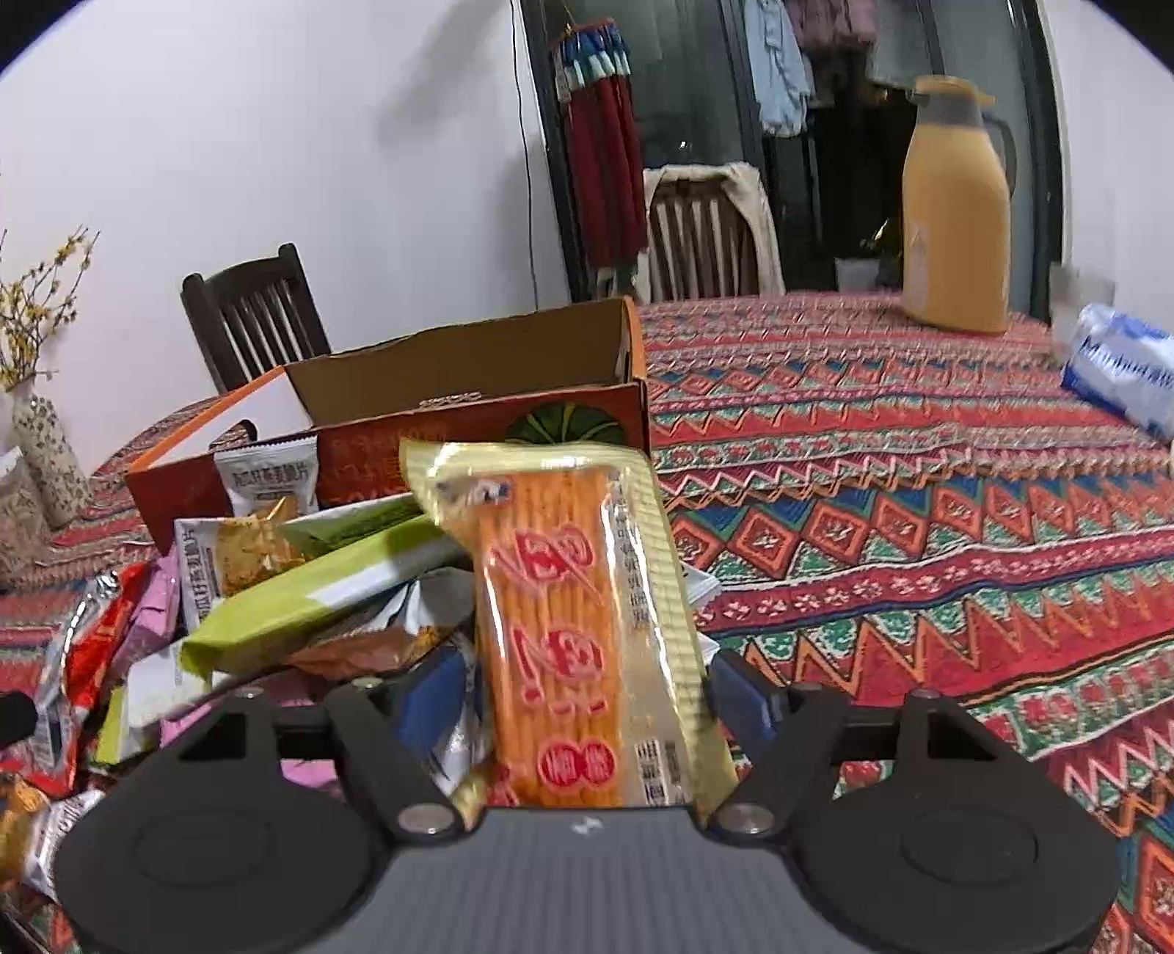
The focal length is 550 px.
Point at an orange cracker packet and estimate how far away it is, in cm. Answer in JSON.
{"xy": [558, 624], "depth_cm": 13.0}
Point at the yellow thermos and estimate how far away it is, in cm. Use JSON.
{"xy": [954, 213], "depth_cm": 41.9}
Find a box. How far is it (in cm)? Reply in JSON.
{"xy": [470, 382], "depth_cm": 44.4}
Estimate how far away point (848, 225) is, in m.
2.920
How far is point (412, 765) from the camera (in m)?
0.066
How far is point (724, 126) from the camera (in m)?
1.563
